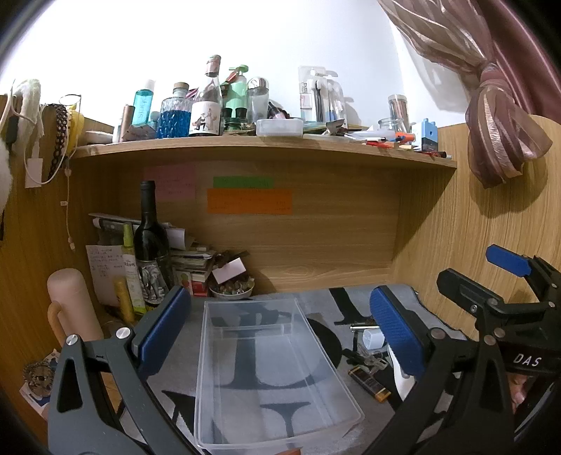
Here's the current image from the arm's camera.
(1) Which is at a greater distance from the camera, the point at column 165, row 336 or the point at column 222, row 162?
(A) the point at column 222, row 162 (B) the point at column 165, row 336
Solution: A
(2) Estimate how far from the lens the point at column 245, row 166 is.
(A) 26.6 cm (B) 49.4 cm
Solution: B
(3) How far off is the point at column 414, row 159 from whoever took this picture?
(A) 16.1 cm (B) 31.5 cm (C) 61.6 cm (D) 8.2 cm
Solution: B
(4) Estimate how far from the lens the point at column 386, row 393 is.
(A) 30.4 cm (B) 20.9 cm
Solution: B
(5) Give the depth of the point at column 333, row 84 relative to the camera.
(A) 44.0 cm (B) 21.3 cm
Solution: A
